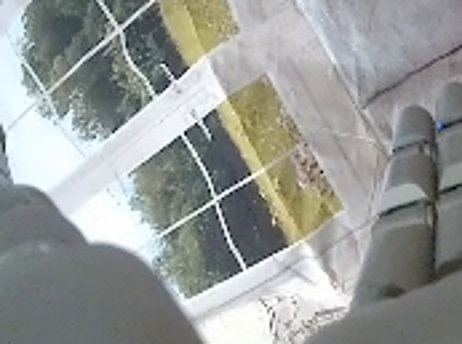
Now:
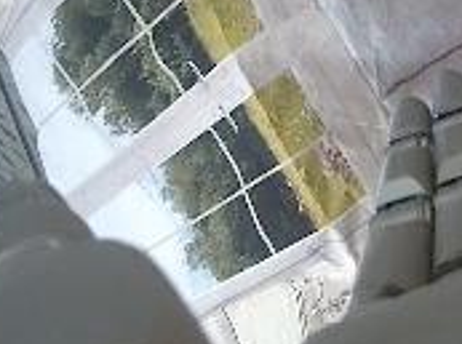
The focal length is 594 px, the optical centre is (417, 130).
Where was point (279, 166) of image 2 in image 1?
[251, 176]
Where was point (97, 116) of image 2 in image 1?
[65, 119]
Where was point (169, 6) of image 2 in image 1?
[143, 6]
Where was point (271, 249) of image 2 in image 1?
[241, 264]
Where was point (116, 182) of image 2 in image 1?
[84, 189]
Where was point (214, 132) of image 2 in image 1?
[186, 138]
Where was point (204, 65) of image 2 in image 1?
[177, 68]
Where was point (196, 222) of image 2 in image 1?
[165, 234]
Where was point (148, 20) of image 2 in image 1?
[120, 20]
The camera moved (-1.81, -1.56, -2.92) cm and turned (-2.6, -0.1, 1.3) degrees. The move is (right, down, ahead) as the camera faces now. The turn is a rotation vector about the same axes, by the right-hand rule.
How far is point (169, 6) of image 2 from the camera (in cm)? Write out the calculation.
Same point in image 1: (143, 6)
Lens distortion: small, but non-square pixels can throw off triangulation
Depth ≈ 62.1 cm
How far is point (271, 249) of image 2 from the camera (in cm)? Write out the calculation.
Same point in image 1: (241, 264)
Lens distortion: small, but non-square pixels can throw off triangulation
Depth ≈ 65.0 cm
